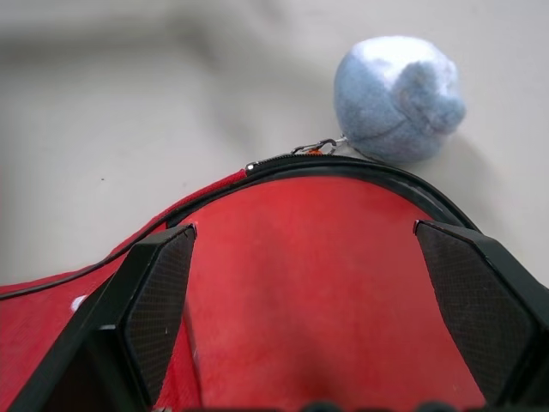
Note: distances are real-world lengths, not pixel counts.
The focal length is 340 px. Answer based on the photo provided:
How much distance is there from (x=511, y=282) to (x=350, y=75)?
0.160 m

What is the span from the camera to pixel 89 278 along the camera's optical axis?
0.551ft

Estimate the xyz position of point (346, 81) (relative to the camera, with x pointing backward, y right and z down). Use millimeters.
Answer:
(-200, 45, -74)

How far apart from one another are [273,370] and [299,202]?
0.088m

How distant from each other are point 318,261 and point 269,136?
9.8cm

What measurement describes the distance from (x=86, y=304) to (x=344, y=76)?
7.32 inches

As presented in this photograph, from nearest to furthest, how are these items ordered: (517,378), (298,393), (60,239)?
(517,378)
(298,393)
(60,239)

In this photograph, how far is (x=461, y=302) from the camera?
80mm

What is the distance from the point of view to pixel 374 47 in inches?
7.62

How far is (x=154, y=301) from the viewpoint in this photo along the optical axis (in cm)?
7.1

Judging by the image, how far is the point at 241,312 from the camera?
15.8 centimetres

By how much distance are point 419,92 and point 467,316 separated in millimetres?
132

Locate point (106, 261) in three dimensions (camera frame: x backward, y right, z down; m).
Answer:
(-0.174, -0.085, 0.028)

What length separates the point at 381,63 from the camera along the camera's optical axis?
186 mm

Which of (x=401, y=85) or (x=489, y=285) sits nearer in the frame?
(x=489, y=285)

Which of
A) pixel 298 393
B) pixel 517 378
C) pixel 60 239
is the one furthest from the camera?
pixel 60 239

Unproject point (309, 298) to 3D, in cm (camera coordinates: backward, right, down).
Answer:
(-16.3, 1.9, 4.4)

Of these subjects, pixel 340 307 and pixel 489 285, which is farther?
pixel 340 307

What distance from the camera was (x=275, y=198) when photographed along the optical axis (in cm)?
19.3

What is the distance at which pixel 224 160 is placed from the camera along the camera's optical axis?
0.722 ft

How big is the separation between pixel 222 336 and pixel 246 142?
127mm

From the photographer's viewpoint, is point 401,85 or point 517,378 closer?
point 517,378

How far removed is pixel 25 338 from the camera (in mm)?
152
